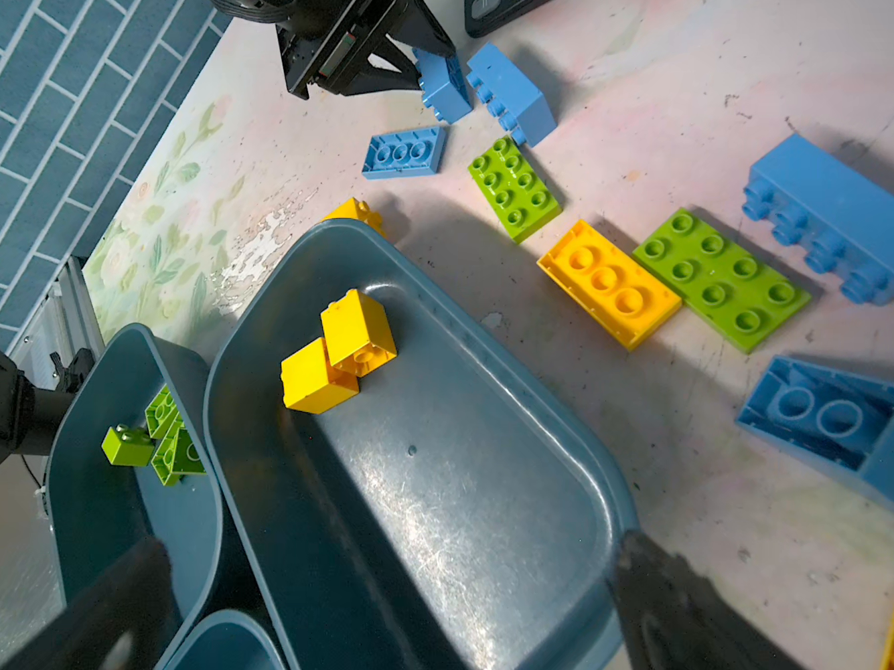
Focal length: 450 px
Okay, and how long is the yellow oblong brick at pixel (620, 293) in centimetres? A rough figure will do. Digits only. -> 7
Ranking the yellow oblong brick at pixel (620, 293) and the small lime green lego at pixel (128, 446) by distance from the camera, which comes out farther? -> small lime green lego
